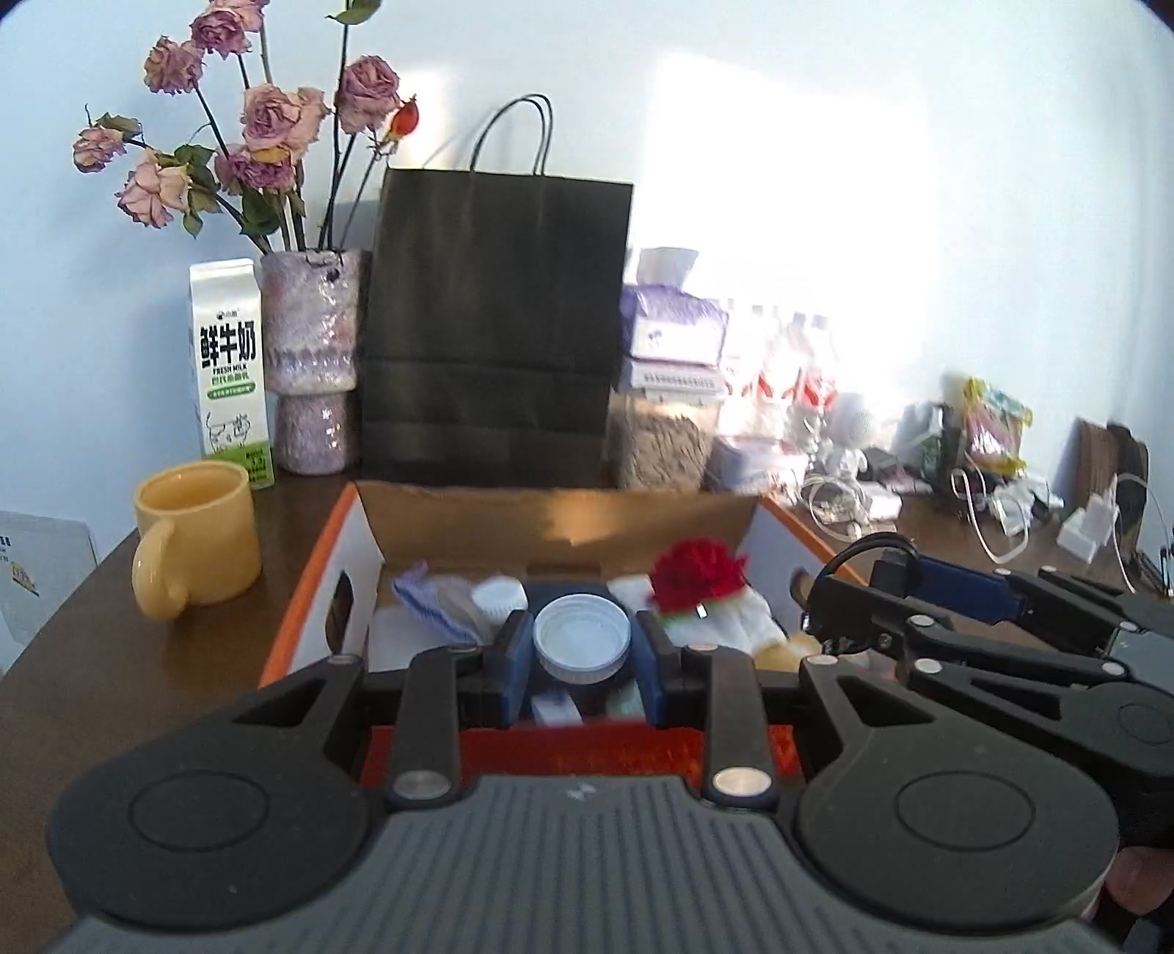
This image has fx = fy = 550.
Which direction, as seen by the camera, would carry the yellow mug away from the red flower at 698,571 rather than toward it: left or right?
left
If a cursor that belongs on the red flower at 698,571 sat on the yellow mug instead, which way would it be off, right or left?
left
